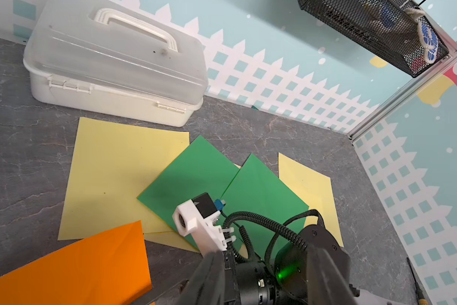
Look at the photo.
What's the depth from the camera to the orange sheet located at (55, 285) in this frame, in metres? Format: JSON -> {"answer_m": 0.219}
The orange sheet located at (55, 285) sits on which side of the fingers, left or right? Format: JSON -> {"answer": "left"}
